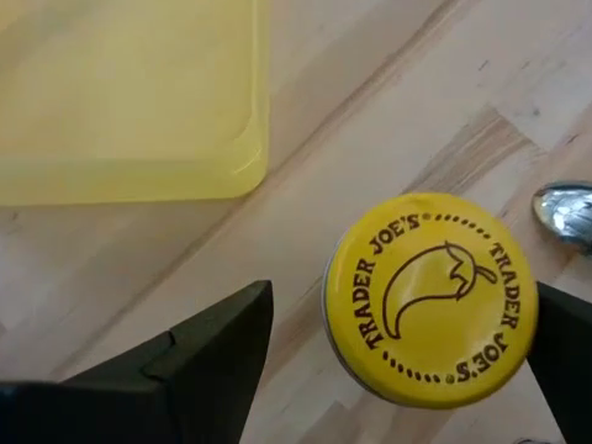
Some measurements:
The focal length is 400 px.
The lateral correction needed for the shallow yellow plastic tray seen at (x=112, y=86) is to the left.
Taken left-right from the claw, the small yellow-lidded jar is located 6 millimetres to the right.
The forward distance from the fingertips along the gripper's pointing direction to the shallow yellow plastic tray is 129 millimetres.
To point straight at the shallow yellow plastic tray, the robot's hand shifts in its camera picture up.
